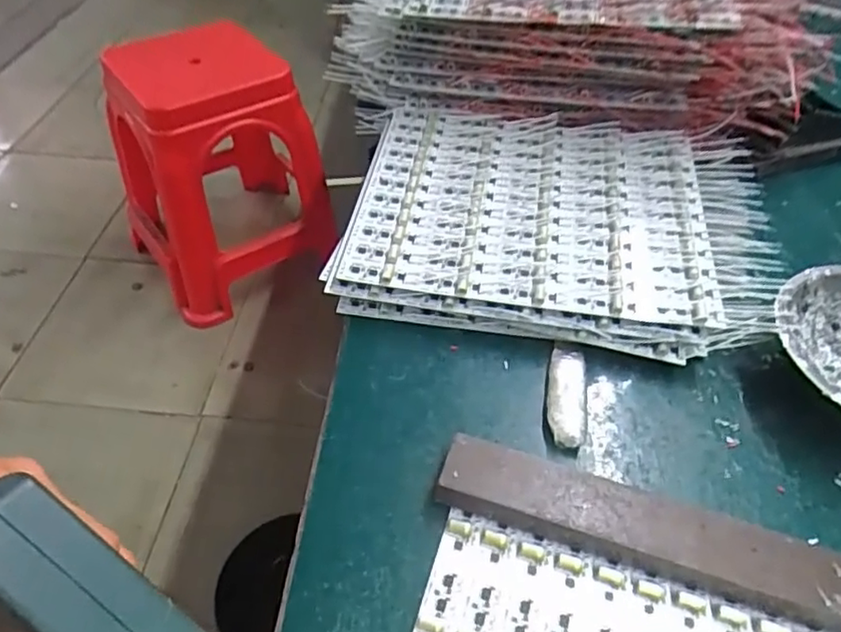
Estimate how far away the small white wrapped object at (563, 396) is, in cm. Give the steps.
Edges: (565, 344), (565, 449)
True size ≈ 5.9 cm
Size in pixels = 449 − 344 = 105 px
Focal length ≈ 630 px
Depth = focal length × true size ÷ size in pixels = 630 × 5.9 ÷ 105 = 35.4 cm
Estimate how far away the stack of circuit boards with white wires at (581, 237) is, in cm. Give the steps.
Edges: (356, 202), (783, 266)
True size ≈ 30.6 cm
Size in pixels = √((783 − 356)² + (266 − 202)²) = 432 px
Depth = focal length × true size ÷ size in pixels = 630 × 30.6 ÷ 432 = 44.6 cm
